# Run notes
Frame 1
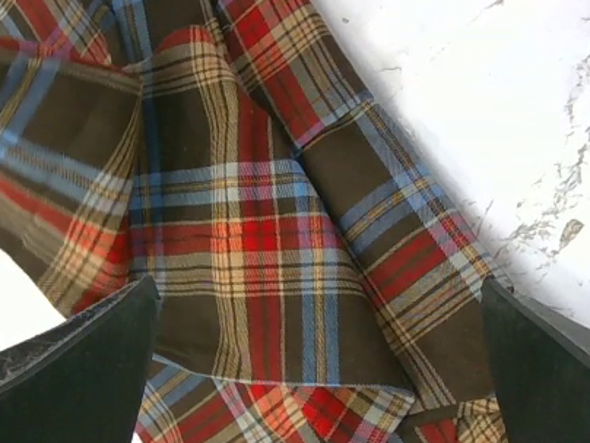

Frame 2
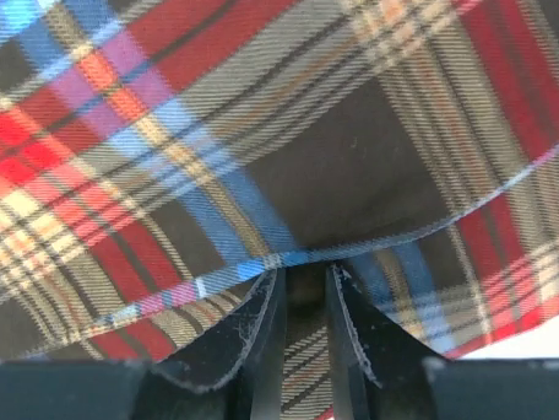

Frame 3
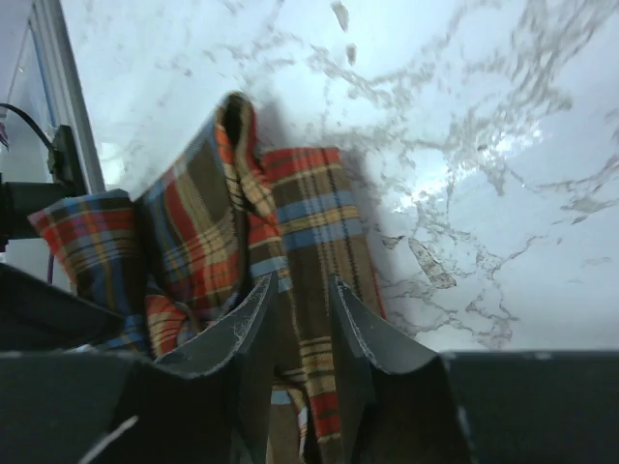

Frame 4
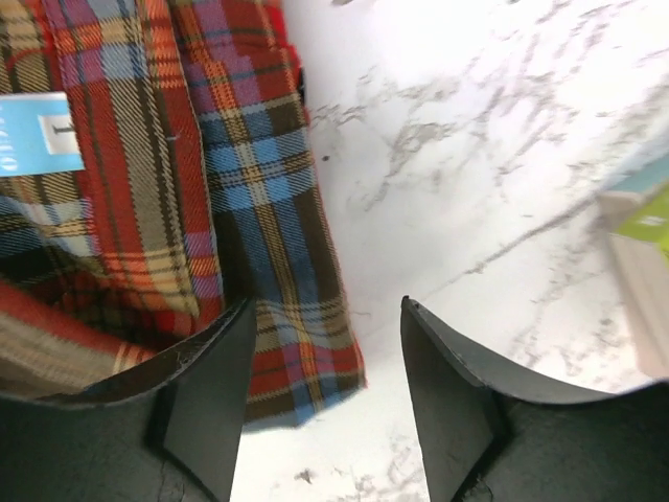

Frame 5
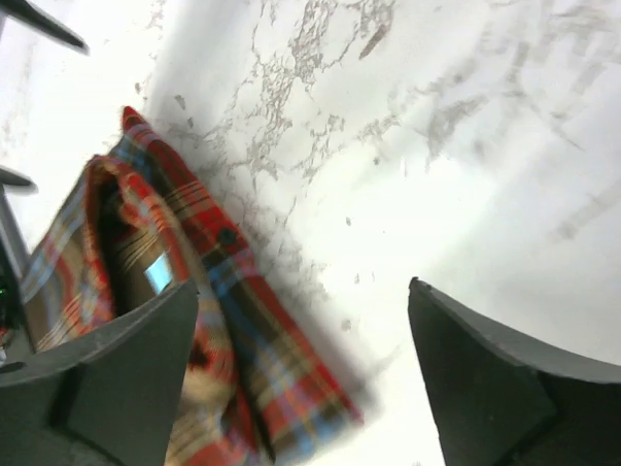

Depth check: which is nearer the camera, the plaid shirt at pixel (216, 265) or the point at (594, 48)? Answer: The point at (594, 48).
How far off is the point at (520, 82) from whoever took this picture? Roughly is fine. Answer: 7 inches.
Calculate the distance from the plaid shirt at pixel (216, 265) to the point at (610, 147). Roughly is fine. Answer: 8 inches.
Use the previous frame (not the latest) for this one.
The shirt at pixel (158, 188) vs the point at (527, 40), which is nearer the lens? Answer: The shirt at pixel (158, 188).
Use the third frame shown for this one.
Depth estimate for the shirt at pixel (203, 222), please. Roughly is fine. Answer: 10 inches.
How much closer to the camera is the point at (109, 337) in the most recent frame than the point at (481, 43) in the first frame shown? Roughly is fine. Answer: 8 inches.
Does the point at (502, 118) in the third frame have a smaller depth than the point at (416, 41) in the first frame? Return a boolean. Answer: True
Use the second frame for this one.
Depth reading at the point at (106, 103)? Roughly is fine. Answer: 5 inches.
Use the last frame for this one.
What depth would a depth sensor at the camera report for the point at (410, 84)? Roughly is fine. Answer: 8 inches.
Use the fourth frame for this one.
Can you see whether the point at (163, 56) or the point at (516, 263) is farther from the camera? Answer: The point at (516, 263).
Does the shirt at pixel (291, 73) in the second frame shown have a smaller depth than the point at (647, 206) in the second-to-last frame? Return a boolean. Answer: True
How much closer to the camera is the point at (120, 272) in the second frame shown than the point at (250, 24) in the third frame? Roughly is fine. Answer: 3 inches.
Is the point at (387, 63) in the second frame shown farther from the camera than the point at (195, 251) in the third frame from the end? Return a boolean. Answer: False
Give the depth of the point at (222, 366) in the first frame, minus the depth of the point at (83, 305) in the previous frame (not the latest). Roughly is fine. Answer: 7 inches.
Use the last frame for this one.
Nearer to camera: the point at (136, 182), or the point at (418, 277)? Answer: The point at (418, 277).
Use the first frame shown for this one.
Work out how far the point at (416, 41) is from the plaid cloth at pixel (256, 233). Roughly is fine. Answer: 5 inches.
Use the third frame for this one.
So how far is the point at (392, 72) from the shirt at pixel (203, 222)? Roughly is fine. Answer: 6 inches.
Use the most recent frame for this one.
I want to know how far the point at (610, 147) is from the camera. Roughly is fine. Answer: 6 inches.
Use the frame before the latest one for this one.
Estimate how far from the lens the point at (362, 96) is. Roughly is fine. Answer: 7 inches.
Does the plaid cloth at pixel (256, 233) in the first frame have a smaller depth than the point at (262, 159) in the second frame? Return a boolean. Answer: False
